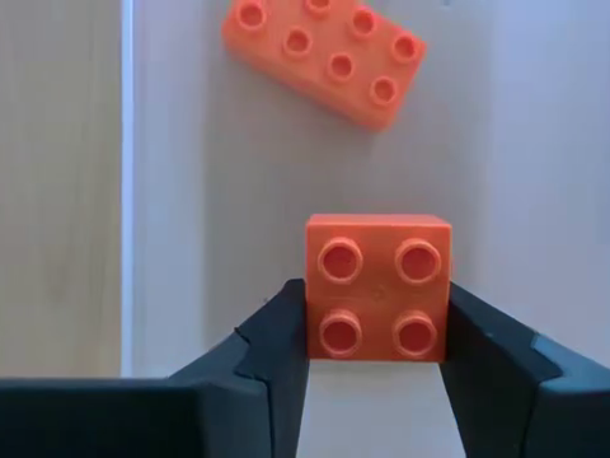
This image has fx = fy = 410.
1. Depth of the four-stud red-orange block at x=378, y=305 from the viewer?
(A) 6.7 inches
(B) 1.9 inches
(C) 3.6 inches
(C)
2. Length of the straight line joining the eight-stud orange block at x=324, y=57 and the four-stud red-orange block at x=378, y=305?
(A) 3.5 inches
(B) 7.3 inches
(A)
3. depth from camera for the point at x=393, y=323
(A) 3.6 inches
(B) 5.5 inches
(A)
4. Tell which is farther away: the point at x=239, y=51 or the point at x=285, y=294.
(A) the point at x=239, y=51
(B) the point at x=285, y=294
(A)
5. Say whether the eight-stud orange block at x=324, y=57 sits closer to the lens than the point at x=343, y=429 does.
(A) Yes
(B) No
(A)
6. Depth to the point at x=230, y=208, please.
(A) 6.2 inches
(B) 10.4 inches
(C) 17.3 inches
(A)
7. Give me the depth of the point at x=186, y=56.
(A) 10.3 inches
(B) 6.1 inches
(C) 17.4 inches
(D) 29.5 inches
(B)
